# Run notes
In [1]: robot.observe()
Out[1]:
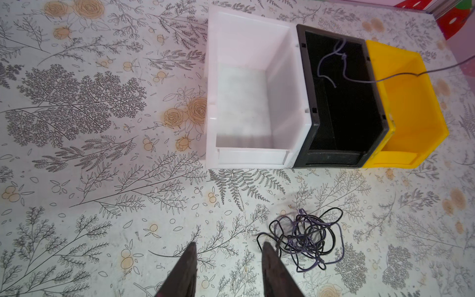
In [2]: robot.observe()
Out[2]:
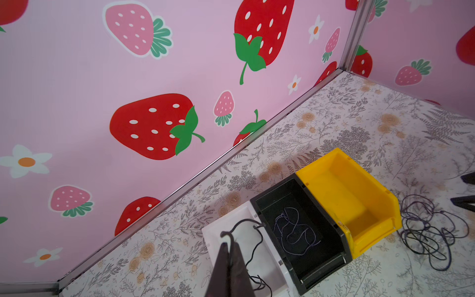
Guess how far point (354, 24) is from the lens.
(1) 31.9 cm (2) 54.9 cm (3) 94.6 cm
2
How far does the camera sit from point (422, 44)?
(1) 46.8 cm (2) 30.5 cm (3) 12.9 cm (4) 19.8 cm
1
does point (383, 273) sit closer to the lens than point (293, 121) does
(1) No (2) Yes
2
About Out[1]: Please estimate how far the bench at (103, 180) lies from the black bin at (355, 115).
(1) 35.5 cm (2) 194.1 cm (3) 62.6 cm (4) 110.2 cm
1
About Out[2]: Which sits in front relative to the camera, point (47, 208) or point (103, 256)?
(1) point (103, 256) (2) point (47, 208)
2
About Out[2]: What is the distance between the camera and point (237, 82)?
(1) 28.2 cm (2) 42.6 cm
2
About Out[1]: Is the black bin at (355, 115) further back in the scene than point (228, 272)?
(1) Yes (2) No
1
